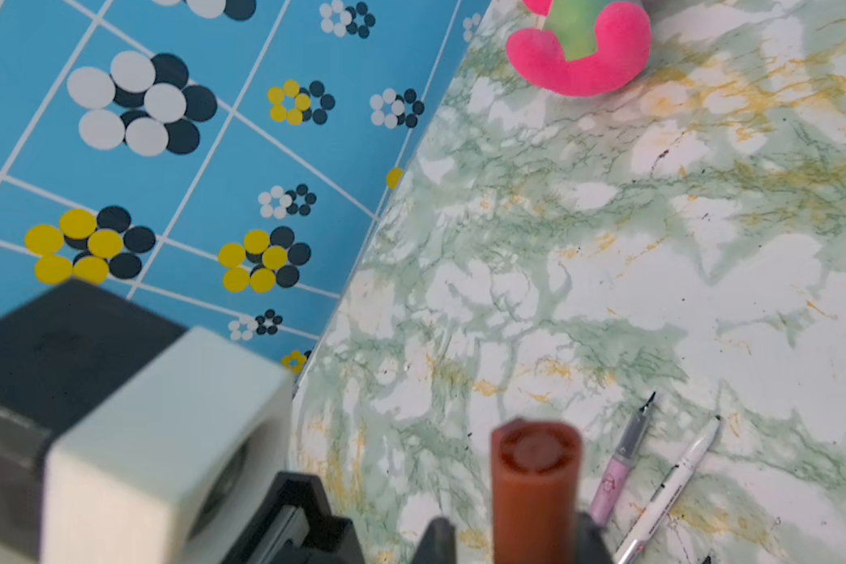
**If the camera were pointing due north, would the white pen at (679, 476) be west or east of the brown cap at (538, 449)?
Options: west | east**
east

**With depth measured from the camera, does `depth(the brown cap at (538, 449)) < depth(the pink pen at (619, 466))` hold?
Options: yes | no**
yes

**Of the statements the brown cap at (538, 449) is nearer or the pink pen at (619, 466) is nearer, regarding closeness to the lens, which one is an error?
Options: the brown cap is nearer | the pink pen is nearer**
the pink pen is nearer

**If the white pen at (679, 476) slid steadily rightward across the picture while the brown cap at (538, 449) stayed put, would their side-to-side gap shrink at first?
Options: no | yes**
no

